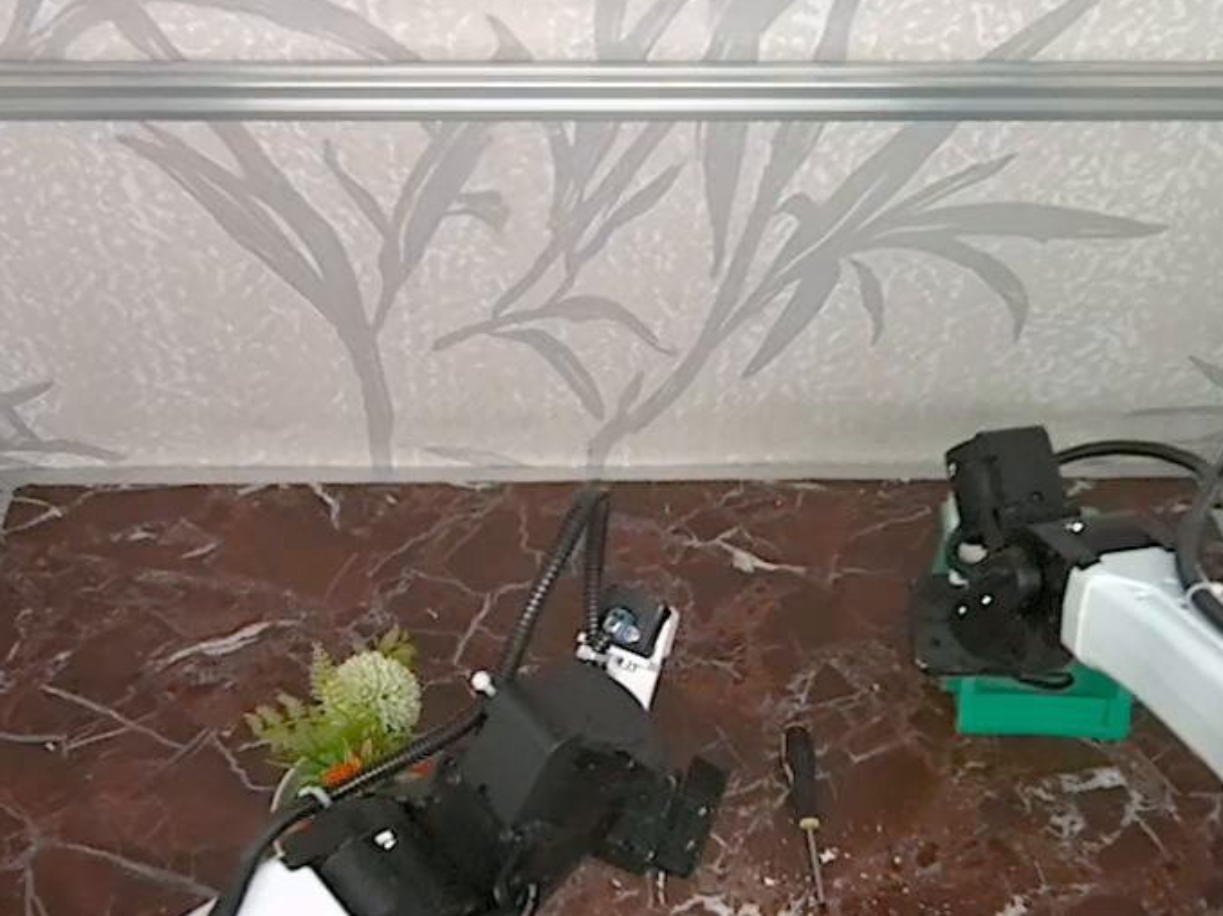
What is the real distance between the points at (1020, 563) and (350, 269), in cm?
62.5
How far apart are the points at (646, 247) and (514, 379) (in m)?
0.177
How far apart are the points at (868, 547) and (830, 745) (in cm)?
22.4
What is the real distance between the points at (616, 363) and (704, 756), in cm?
56.8
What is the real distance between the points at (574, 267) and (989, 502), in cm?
45.3
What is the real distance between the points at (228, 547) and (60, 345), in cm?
22.6
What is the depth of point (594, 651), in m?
0.643
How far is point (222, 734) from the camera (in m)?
1.057
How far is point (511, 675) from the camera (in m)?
0.574
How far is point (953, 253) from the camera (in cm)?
110.3
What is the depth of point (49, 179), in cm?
103.5
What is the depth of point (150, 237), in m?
1.078
